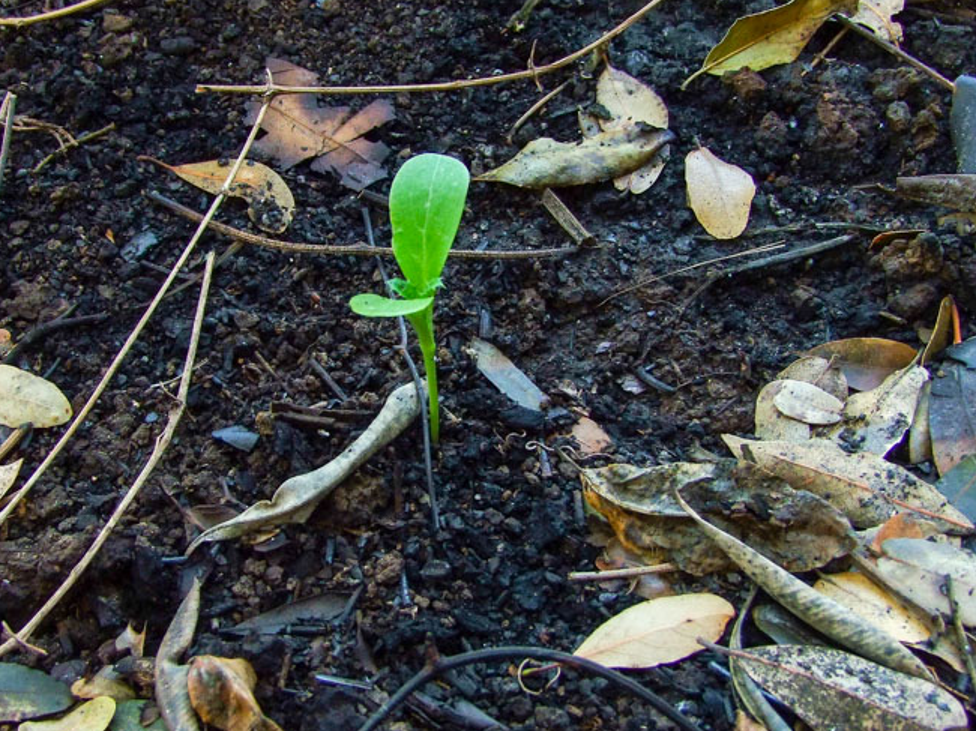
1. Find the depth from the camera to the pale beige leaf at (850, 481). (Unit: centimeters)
31.6 centimeters
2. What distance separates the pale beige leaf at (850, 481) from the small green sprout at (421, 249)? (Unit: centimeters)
10.7 centimeters
